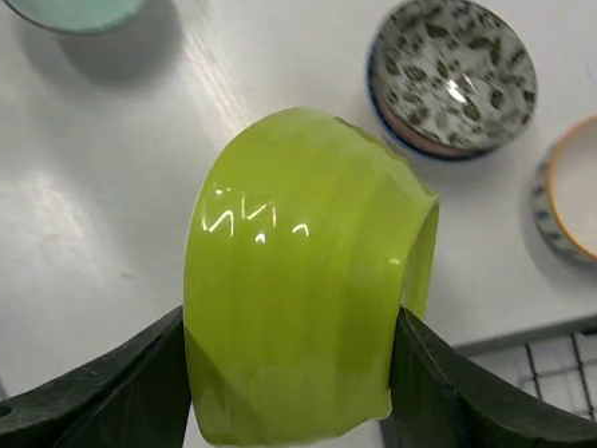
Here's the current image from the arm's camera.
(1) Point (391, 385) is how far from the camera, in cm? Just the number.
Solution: 13
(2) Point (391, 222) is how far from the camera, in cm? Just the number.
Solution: 14
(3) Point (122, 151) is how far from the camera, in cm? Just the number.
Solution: 39
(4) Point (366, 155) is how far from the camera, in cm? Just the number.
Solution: 15
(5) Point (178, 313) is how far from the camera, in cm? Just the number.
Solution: 13
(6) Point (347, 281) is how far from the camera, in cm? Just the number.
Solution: 12
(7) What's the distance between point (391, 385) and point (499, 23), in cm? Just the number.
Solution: 32
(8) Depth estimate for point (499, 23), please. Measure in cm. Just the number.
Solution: 37
